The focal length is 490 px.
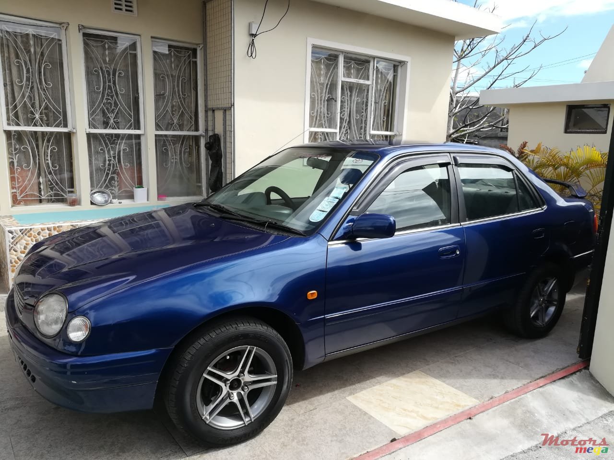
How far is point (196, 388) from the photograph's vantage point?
2.64m

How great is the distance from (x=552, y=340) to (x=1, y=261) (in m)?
5.90

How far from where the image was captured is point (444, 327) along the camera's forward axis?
3.85 m

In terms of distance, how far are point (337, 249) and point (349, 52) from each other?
5607mm

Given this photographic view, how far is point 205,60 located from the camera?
7.05 metres

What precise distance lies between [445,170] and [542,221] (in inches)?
44.7

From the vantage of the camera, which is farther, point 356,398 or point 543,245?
point 543,245

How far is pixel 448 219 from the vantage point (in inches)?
146

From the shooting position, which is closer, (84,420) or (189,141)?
(84,420)

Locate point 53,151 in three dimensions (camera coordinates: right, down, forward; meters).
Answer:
(-3.24, -1.01, 6.27)

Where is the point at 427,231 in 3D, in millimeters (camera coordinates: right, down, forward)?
(867, 9, 3553)

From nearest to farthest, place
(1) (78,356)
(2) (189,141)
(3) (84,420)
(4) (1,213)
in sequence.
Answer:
1. (1) (78,356)
2. (3) (84,420)
3. (4) (1,213)
4. (2) (189,141)

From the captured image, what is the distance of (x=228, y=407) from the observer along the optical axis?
2896mm

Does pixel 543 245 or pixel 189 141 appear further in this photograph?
pixel 189 141

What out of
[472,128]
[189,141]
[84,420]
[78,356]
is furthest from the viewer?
[472,128]

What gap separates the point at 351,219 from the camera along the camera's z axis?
3221 millimetres

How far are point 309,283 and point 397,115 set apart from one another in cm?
645

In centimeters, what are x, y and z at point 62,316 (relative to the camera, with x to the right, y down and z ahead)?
(-123, 44, 248)

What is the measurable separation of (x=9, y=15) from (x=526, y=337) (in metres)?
6.54

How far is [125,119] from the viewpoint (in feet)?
21.9

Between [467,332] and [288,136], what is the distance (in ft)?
13.0

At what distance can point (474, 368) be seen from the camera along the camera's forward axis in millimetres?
3949

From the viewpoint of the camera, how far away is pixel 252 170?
431cm
